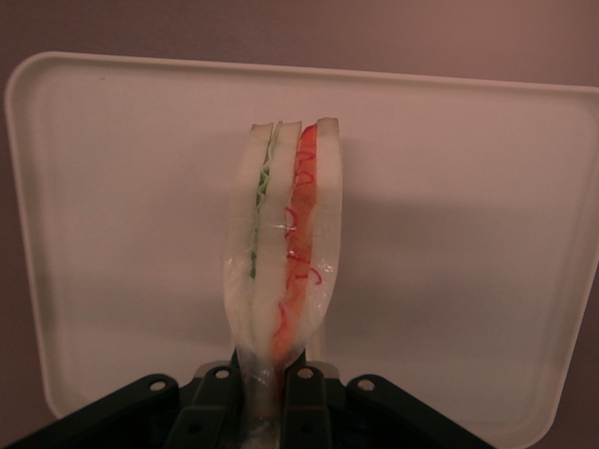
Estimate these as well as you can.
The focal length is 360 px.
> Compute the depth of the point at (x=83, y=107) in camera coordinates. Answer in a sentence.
Along the camera's viewing axis, the point at (x=83, y=107) is 8.9 inches out.
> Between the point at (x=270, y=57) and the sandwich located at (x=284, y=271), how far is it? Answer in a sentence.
As the crow flies, the sandwich located at (x=284, y=271) to the point at (x=270, y=57) is 5.9 inches.
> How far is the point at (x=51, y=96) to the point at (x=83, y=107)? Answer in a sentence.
The segment joining the point at (x=51, y=96) and the point at (x=83, y=107) has a length of 0.8 inches.
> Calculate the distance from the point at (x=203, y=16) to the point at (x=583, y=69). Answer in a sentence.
A straight line from the point at (x=203, y=16) to the point at (x=583, y=69) would be 9.2 inches long.
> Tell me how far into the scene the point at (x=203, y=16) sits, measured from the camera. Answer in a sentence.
In camera coordinates, the point at (x=203, y=16) has a depth of 8.5 inches.
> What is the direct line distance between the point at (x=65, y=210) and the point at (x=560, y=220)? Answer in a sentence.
Measured point to point, the point at (x=65, y=210) and the point at (x=560, y=220) are 13.2 inches apart.
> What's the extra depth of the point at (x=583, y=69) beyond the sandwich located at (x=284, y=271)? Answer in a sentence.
Along the viewing axis, the point at (x=583, y=69) lies beyond the sandwich located at (x=284, y=271) by 3.6 inches.
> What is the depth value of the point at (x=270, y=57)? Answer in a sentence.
From the lens, the point at (x=270, y=57) is about 8.7 inches away.
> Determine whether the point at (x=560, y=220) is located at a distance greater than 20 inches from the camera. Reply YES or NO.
NO.
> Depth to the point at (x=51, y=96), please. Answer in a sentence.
In camera coordinates, the point at (x=51, y=96) has a depth of 8.8 inches.
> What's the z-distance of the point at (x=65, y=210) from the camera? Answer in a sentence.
The camera sees the point at (x=65, y=210) at a depth of 9.5 inches.
